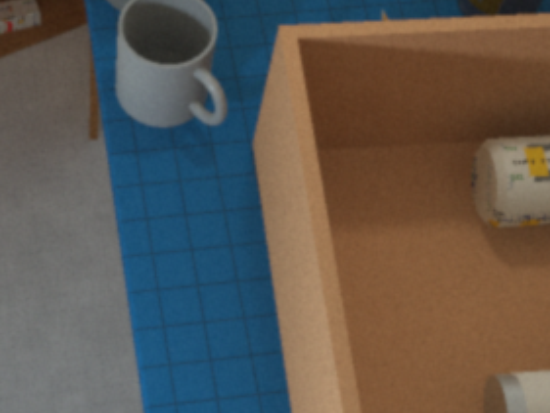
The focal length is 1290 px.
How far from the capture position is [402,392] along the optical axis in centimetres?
103.0

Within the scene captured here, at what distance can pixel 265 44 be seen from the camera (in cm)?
117.9

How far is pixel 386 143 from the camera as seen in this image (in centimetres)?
113.5

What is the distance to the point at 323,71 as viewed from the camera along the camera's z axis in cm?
102.0

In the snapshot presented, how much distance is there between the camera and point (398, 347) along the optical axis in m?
1.048

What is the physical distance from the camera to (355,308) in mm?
1060

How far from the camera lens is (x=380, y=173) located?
112.5 cm
